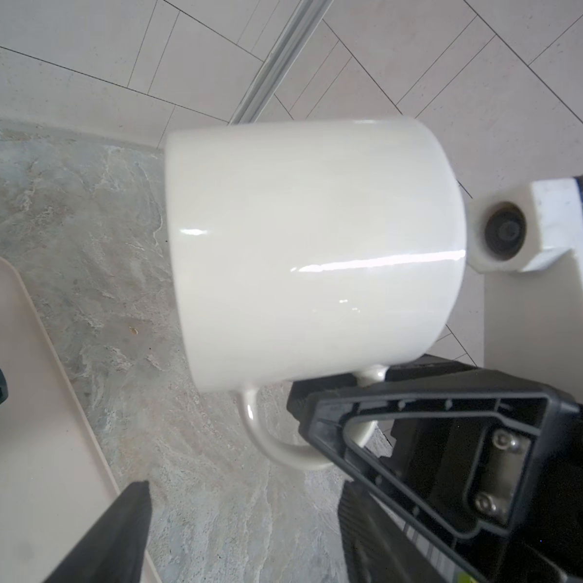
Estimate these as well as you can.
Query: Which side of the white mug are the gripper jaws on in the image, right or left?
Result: left
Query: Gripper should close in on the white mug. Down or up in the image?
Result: up
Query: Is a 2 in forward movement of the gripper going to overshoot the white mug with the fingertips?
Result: yes
